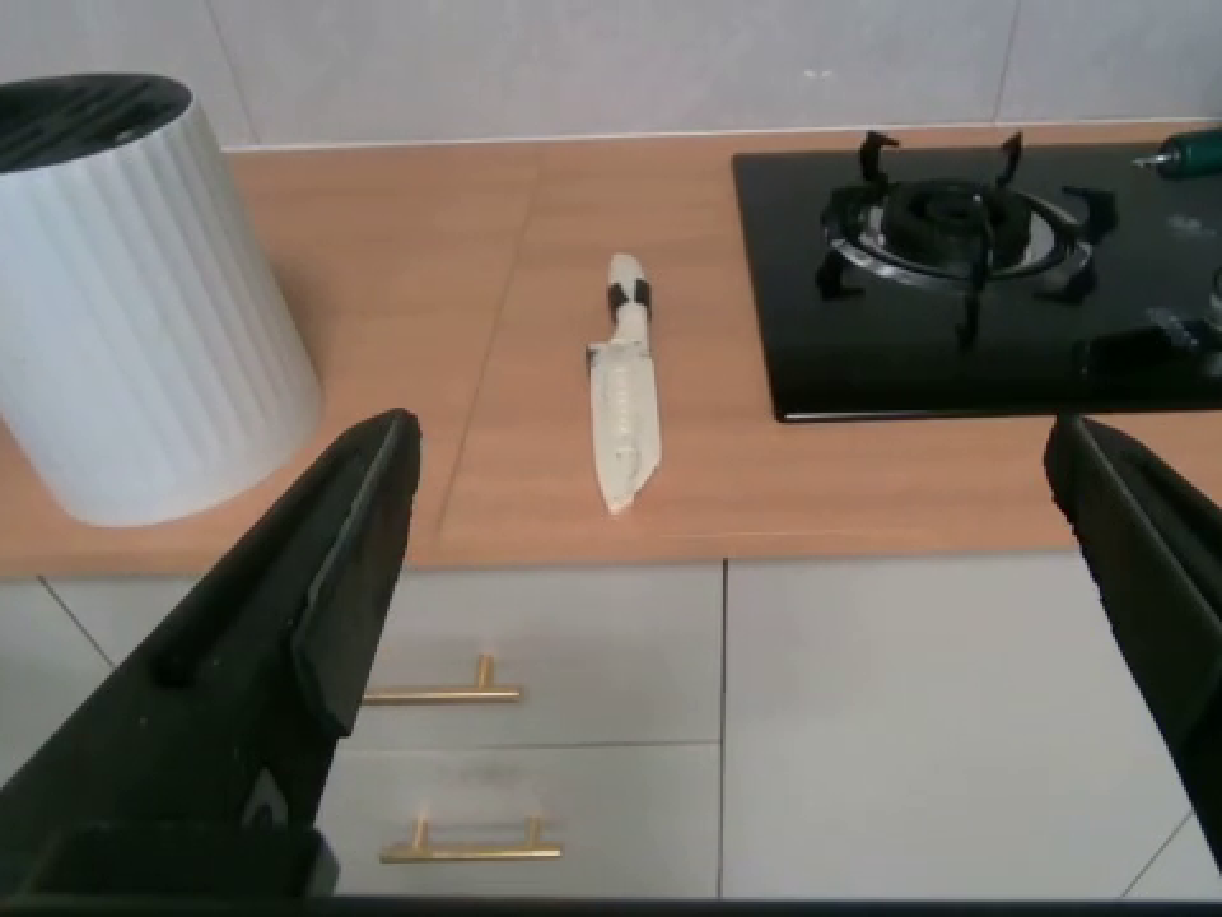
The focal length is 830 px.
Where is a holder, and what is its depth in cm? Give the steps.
Location: (98, 294)
Edge pixels: (2, 85), (186, 516)
Apparent size = sqrt((186 - 2)**2 + (516 - 85)**2) = 469 px
Actual size ~ 24.2 cm
Depth = focal length * actual size / apparent size = 830 * 24.2 / 469 = 42.8 cm
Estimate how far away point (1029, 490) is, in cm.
46.8
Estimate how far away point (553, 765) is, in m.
0.64
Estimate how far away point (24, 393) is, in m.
0.41
